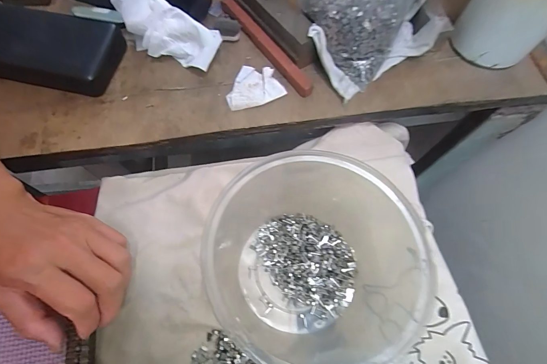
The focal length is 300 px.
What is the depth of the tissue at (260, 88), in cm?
28.1
